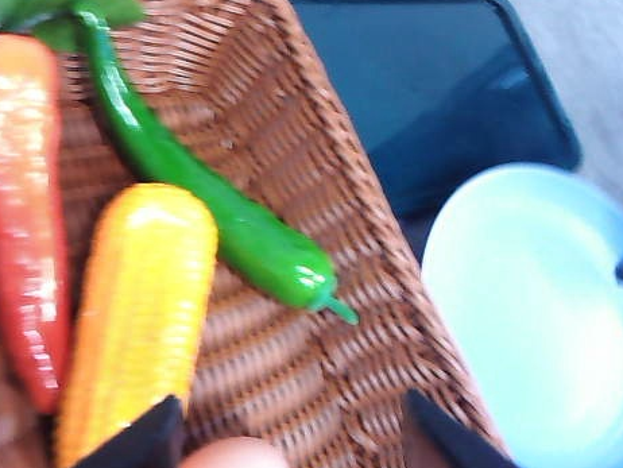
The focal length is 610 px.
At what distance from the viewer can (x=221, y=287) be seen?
0.296m

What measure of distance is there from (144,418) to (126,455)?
15 mm

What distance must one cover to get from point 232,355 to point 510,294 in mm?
198

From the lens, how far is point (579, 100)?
0.516 meters

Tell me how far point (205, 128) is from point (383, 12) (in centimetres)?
18.1

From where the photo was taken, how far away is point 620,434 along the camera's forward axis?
0.383 metres

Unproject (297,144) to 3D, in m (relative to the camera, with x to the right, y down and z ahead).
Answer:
(-0.007, -0.044, 0.307)

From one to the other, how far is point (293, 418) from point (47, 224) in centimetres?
14.2

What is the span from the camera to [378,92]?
40.6 cm

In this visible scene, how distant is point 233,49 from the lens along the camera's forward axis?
32.2 centimetres

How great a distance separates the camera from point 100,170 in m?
0.290

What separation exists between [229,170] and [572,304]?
24.9cm

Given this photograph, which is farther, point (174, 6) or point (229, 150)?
point (229, 150)

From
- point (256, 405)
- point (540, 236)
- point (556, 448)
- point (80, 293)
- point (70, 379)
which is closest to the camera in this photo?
point (70, 379)

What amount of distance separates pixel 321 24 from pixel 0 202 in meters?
0.251

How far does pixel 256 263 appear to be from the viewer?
0.923 ft

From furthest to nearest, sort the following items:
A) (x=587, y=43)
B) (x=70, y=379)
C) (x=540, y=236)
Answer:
(x=587, y=43) > (x=540, y=236) > (x=70, y=379)

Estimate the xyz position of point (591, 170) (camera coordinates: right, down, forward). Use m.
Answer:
(0.218, -0.049, 0.487)

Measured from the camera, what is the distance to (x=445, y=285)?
0.368 m

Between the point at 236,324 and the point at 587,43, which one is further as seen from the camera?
the point at 587,43

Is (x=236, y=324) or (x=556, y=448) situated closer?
(x=236, y=324)

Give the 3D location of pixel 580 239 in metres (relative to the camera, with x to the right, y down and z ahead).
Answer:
(0.188, 0.004, 0.435)

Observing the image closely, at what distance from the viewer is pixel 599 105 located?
1.731ft
